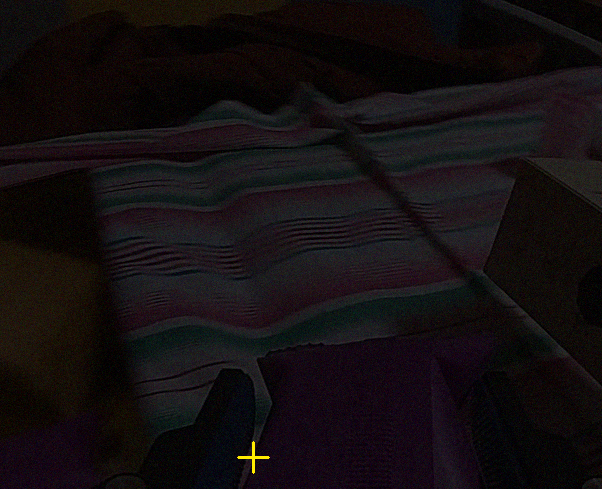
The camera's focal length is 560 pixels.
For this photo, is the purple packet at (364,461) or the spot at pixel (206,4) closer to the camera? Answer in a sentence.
From the camera's viewpoint, the closer of the purple packet at (364,461) and the spot at pixel (206,4) is the purple packet at (364,461).

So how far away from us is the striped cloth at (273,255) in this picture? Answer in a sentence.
Relative to the camera, the striped cloth at (273,255) sits at a depth of 11.7 inches.

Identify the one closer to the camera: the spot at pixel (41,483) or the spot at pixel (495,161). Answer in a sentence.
Of the spot at pixel (41,483) and the spot at pixel (495,161), the lower depth value goes to the spot at pixel (41,483).

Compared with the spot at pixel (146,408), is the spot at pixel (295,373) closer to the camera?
yes

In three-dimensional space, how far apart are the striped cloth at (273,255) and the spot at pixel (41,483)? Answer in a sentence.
As the crow flies, the striped cloth at (273,255) to the spot at pixel (41,483) is 6.6 inches.

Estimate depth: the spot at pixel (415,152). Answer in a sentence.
Looking through the camera, the spot at pixel (415,152) is about 15.7 inches away.

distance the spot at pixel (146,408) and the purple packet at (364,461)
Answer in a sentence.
Measured point to point, the spot at pixel (146,408) and the purple packet at (364,461) are 5.6 inches apart.

